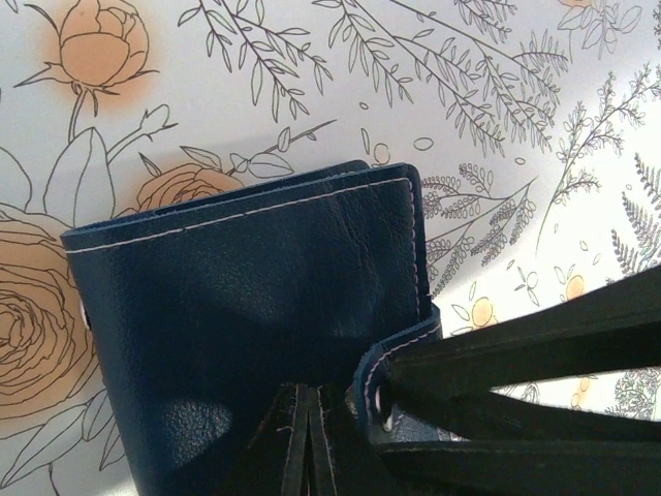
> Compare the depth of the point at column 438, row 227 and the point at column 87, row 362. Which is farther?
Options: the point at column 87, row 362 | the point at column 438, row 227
the point at column 438, row 227
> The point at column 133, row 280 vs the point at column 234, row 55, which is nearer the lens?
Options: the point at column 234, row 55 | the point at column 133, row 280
the point at column 133, row 280
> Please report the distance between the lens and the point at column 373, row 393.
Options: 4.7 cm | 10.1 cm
10.1 cm
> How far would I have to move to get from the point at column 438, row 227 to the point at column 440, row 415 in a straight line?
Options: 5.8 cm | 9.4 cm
5.8 cm
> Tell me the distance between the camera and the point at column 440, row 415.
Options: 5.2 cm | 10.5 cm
10.5 cm
